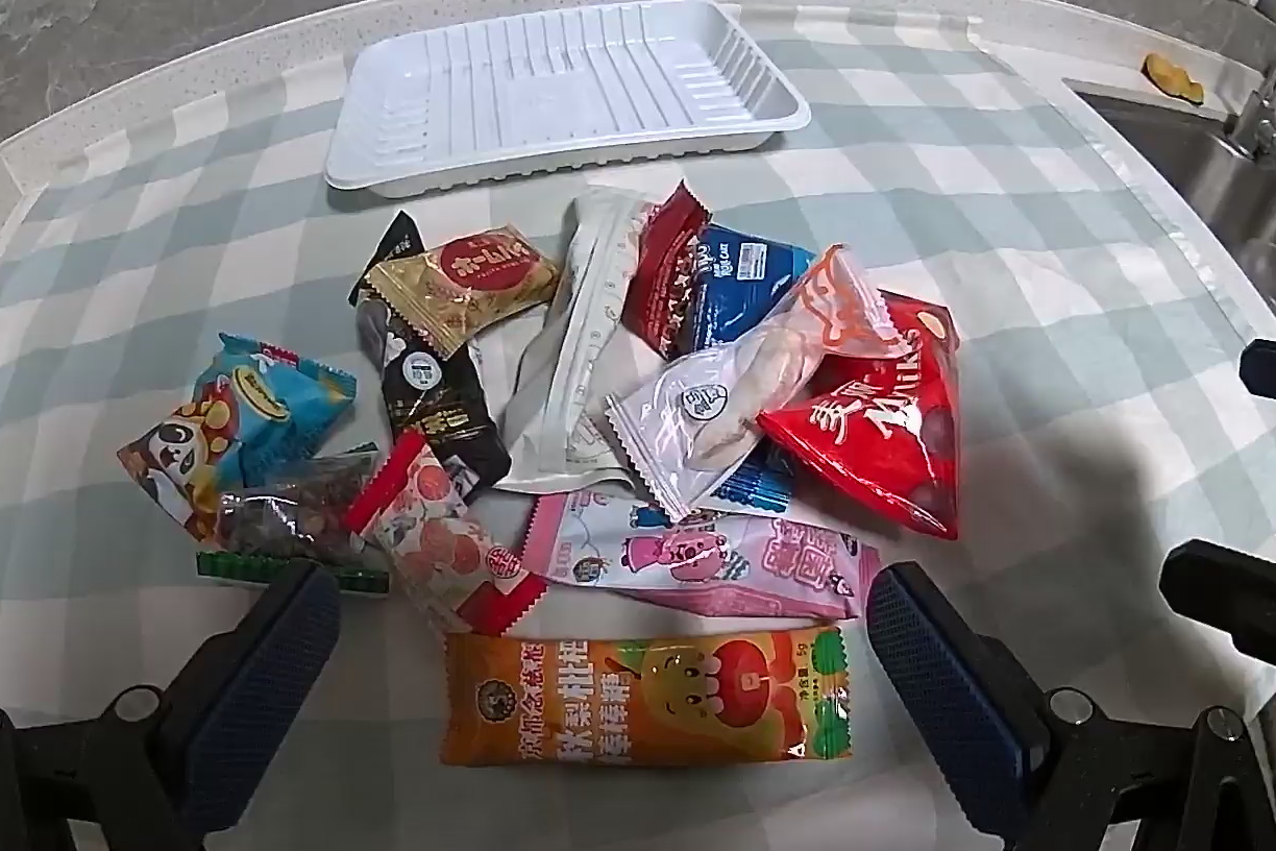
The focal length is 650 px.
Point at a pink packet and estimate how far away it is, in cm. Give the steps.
Pixel: (716, 562)
Endpoints: (685, 610), (699, 518)
Apparent size = sqrt((699 - 685)**2 + (610 - 518)**2) = 93 px
Real size ~ 2.9 cm
Depth = focal length * real size / apparent size = 650 * 2.9 / 93 = 20.3 cm
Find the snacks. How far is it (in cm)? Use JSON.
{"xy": [581, 406], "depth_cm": 21.1}
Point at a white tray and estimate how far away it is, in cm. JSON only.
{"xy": [565, 98], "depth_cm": 39.5}
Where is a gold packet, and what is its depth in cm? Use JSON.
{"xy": [466, 281], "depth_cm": 23.9}
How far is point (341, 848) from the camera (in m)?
0.15
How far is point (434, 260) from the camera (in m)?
0.24
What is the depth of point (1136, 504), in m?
0.21
